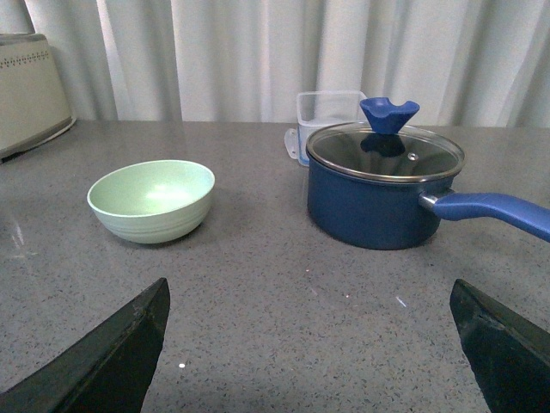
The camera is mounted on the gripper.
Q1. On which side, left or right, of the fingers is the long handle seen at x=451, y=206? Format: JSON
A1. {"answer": "right"}

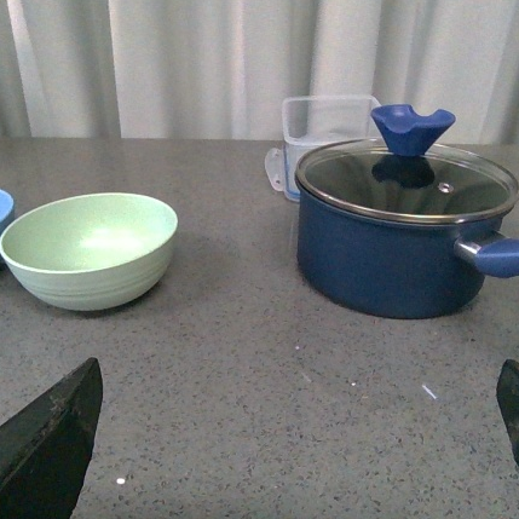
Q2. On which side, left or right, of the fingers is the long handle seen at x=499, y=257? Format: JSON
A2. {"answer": "right"}

